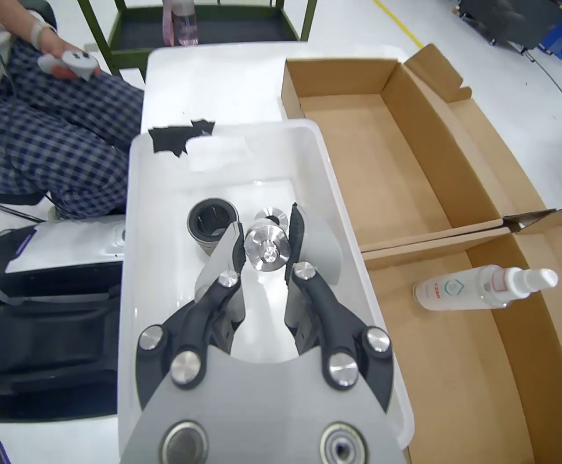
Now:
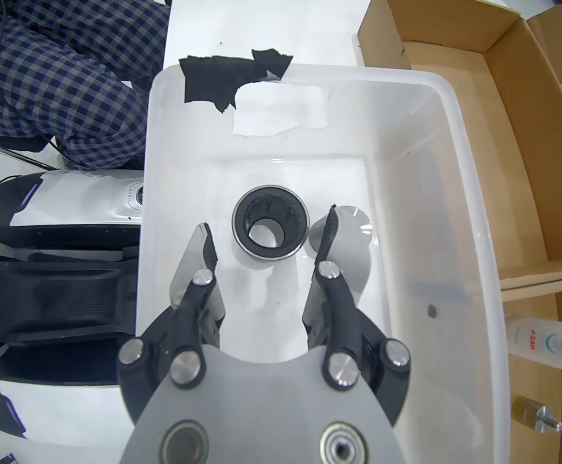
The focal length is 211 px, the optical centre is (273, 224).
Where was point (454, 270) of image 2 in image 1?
[335, 234]
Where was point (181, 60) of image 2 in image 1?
[149, 130]
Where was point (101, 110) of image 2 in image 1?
[93, 168]
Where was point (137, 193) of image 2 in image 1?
[122, 233]
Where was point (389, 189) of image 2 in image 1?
[306, 195]
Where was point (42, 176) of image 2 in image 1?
[35, 228]
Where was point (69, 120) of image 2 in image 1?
[66, 177]
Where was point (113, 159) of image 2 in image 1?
[101, 207]
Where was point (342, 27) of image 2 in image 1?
[270, 93]
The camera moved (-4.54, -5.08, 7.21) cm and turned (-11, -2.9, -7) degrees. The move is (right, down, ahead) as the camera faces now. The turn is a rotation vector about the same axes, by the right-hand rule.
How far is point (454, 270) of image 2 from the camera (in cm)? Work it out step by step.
In image 1: (335, 234)
Lens distortion: too large to triangulate
Depth ≈ 12.8 cm
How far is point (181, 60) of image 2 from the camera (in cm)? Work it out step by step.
In image 1: (149, 130)
Lens distortion: too large to triangulate
Depth ≈ 11.8 cm
